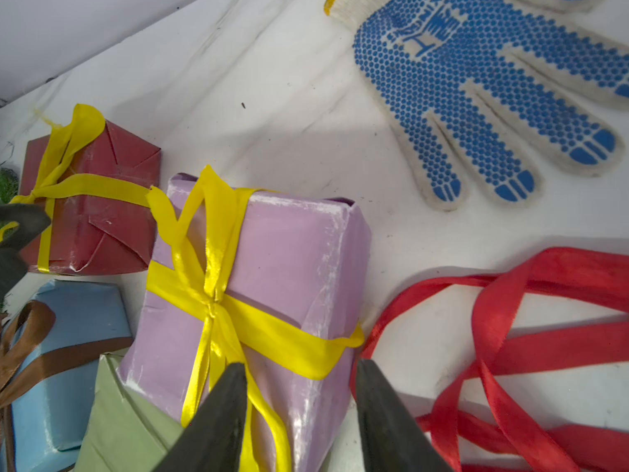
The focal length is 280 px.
If I pad the canvas so the blue-dotted glove located at (485, 83) ends up centred, which side needs no padding, right or left?
Answer:
left
When the blue-dotted glove located at (485, 83) is pulled away from the loose red ribbon located at (613, 272), which side of the blue-dotted glove located at (485, 83) goes first, left or right?
Answer:
left
Suppose the image is mirrored across its vertical midline. Is the loose red ribbon located at (613, 272) then right or left of centre?
Answer:
left
If the photo is rotated 90 degrees clockwise, which ends up farther right: the loose red ribbon located at (613, 272) or the blue-dotted glove located at (485, 83)?
Answer:
the blue-dotted glove
